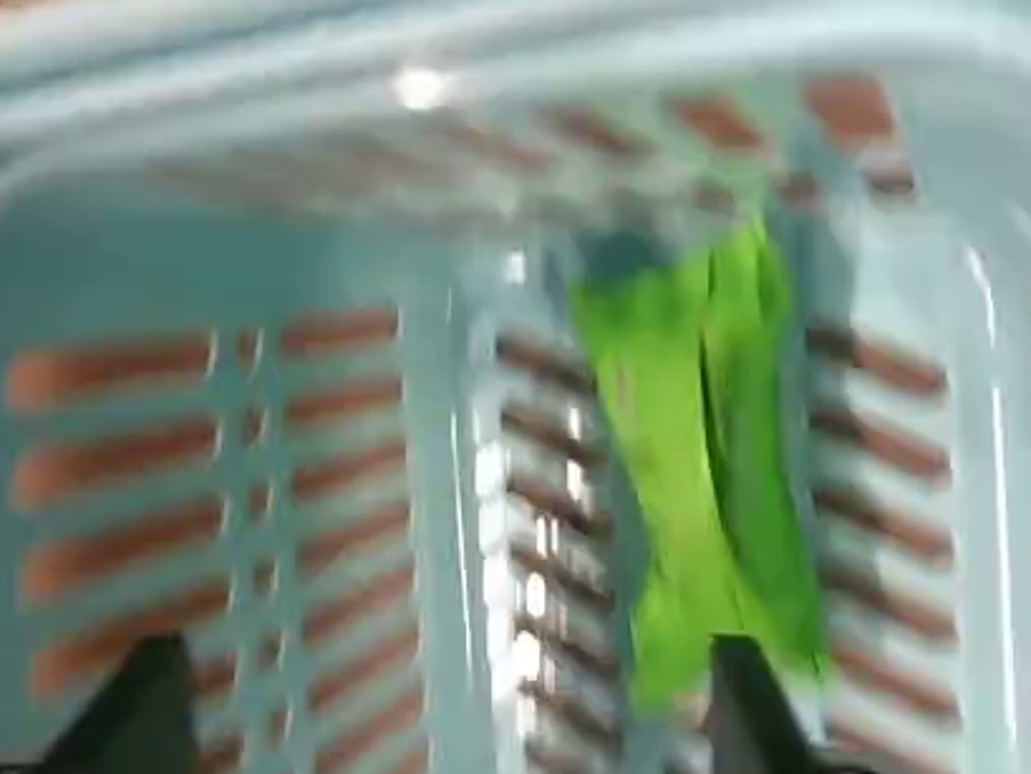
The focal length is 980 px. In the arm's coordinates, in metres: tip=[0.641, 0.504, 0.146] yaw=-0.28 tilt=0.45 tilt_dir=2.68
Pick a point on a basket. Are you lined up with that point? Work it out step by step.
Basket: at (152, 107)
Where the gripper would land: (648, 513)
Gap right in the picture ≈ -0.030 m
Gap up in the picture ≈ 0.085 m
Picture right, in the arm's axes = (cos(yaw), sin(yaw)) = (cos(-0.28), sin(-0.28)) = (0.961, -0.276)
Picture up, in the arm's axes = (-sin(yaw), cos(yaw)) = (0.276, 0.961)
Move = gap right × picture right + gap up × picture up = -0.030 × (0.961, -0.276) + 0.085 × (0.276, 0.961) = (-0.005, 0.090) m
Goal = tip + move = (0.641, 0.504) + (-0.005, 0.090) = (0.636, 0.594) m
Length of the move = √((-0.005)² + 0.090²) = 0.090 m
Lined up (within 0.02 m)? 0.090 ≥ 0.02, so no
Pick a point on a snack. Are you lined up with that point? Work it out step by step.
Snack: at (709, 460)
Where the gripper would land: (648, 513)
Gap right in the picture ≈ 0.016 m
Gap up in the picture ≈ 0.015 m
Picture right, in the arm's axes = (cos(yaw), sin(yaw)) = (cos(-0.28), sin(-0.28)) = (0.961, -0.276)
Picture up, in the arm's axes = (-sin(yaw), cos(yaw)) = (0.276, 0.961)
Move = gap right × picture right + gap up × picture up = 0.016 × (0.961, -0.276) + 0.015 × (0.276, 0.961) = (0.020, 0.010) m
Goal = tip + move = (0.641, 0.504) + (0.020, 0.010) = (0.661, 0.514) m
Length of the move = √(0.020² + 0.010²) = 0.022 m
Lined up (within 0.02 m)? 0.022 ≥ 0.02, so no
